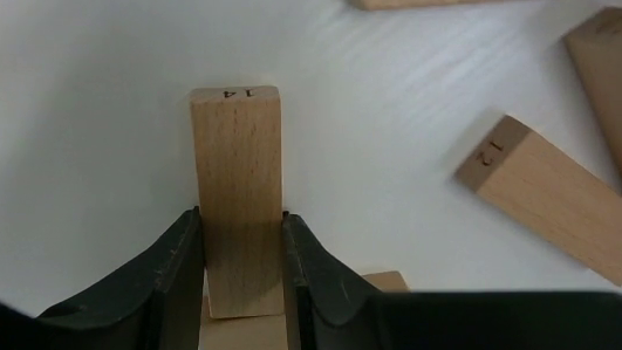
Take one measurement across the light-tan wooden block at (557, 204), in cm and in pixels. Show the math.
True size ≈ 2.5 cm
Endpoints: (538, 234), (583, 167)
Size in pixels = √((583 − 538)² + (234 − 167)²) = 81 px
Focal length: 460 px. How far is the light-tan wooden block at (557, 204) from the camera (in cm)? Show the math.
Distance from the camera = focal length × true size ÷ size in pixels = 460 × 2.5 ÷ 81 = 14.2 cm
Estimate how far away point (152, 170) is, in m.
0.141
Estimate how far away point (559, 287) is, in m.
0.176
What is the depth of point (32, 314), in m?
0.162
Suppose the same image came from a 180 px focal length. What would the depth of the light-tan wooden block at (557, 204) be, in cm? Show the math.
Distance from the camera = focal length × true size ÷ size in pixels = 180 × 2.5 ÷ 81 = 5.6 cm
